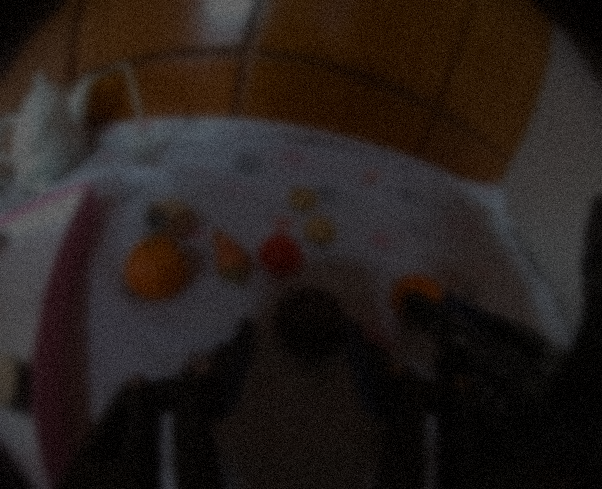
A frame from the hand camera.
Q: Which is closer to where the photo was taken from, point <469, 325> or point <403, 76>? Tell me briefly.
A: Point <469, 325>, by the look of it.
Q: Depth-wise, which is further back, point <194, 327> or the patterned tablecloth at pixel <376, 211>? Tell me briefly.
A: Farther: the patterned tablecloth at pixel <376, 211>
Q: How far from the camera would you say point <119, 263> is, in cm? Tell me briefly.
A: Close to 13.3cm.
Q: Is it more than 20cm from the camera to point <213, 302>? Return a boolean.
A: False
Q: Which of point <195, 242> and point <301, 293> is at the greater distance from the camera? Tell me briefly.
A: Point <195, 242>, I'd say.
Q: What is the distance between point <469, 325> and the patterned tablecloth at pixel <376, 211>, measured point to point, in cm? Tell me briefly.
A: Somewhere around 20.3cm.
